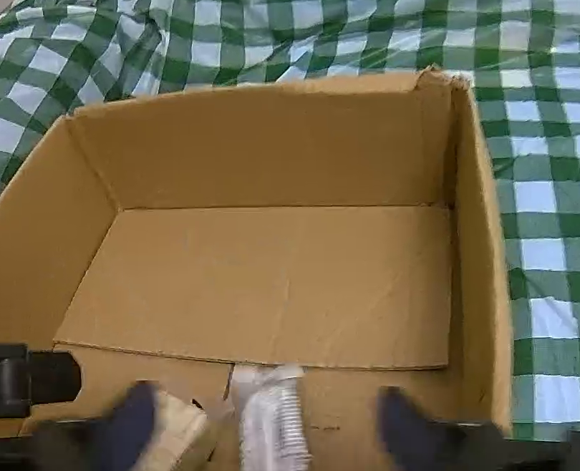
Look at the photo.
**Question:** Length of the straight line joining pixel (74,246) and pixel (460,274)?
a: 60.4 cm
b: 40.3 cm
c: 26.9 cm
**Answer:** c

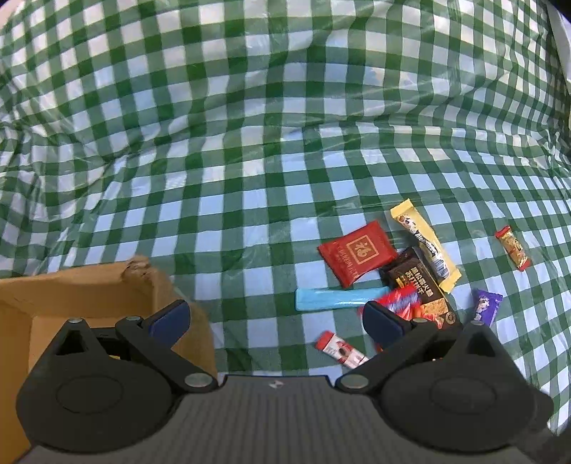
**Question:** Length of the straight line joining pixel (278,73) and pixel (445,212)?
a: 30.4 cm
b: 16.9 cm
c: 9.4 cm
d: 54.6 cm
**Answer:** a

